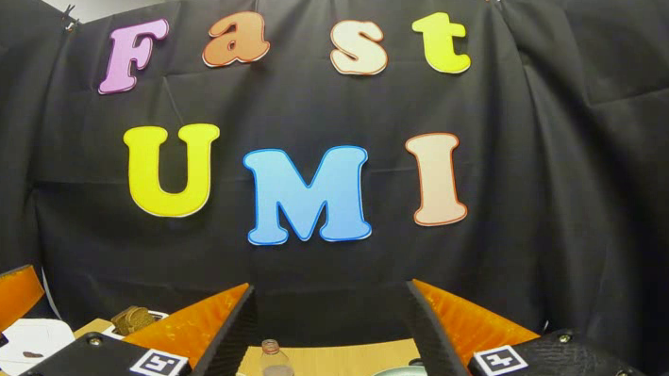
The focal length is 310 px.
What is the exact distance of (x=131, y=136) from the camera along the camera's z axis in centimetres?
80.1

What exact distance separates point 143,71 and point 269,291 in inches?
35.65

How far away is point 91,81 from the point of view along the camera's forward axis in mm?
748

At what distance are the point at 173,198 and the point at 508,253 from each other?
103.2 cm

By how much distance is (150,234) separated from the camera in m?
0.800

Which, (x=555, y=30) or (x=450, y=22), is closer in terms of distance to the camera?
(x=555, y=30)

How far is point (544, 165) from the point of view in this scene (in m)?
0.789

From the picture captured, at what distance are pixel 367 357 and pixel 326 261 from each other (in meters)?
0.331

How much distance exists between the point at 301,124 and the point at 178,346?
82.5 cm

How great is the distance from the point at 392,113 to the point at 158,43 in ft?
2.828

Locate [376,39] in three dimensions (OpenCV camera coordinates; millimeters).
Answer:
(148, -568, 913)

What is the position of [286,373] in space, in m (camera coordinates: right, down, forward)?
(-0.086, 0.399, 0.467)

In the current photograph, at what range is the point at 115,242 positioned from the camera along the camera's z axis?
0.780 metres

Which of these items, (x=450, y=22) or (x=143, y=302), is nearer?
(x=143, y=302)

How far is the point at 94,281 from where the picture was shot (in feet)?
2.473

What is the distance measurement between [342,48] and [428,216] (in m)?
0.659

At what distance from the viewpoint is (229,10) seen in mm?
882

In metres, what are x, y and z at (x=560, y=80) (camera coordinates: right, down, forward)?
(0.714, -0.357, 0.706)

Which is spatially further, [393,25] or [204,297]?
[393,25]

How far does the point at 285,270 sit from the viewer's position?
82.7 cm

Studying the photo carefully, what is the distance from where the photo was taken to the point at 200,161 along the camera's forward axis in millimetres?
828
